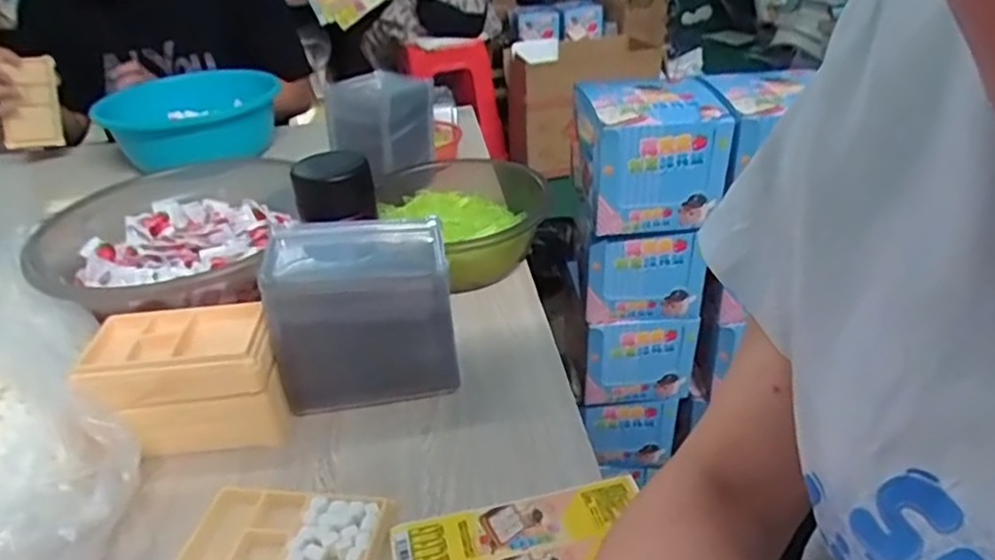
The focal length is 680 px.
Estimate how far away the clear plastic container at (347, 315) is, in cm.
57.1
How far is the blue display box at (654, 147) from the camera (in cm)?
80.5
